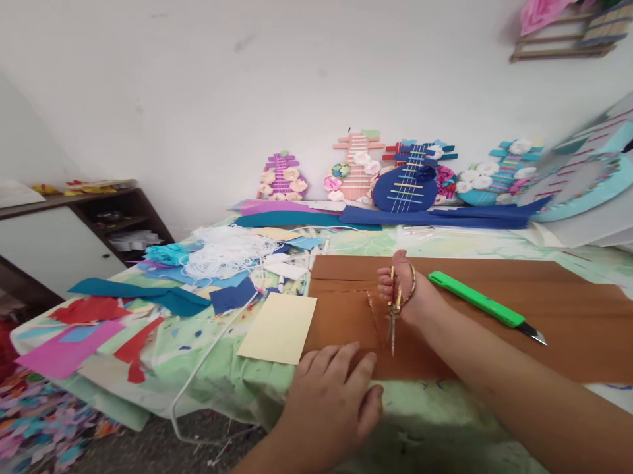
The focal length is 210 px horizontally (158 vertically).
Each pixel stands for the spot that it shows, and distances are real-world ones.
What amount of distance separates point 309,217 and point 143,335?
520mm

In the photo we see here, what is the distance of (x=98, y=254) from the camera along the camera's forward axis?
1.182m

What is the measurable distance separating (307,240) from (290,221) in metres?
0.165

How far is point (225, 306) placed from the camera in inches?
14.09

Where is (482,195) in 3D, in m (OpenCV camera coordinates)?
(0.625, -0.209, 0.750)

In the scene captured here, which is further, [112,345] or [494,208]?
[494,208]

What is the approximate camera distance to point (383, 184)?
27.25 inches

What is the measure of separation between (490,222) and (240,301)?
2.315 feet

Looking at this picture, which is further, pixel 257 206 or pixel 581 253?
pixel 257 206

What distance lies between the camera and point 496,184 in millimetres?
724

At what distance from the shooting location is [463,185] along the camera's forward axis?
0.751m

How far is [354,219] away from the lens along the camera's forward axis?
0.652 meters

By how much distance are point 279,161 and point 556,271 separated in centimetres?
96.4

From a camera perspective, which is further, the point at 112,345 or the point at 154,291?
the point at 154,291

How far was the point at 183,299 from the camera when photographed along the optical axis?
1.223 ft

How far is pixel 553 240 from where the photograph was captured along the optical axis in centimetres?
46.6

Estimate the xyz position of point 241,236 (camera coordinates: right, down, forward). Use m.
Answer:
(-0.191, -0.003, 0.542)

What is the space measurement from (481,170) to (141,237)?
1.873 m

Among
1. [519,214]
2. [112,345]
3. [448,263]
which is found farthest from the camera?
[519,214]

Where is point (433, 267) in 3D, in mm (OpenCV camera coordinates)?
(249, 87, 427)

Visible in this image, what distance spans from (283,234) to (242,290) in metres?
0.234

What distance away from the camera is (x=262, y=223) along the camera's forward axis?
2.316 ft

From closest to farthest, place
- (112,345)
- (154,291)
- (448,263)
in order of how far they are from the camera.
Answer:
(112,345), (154,291), (448,263)
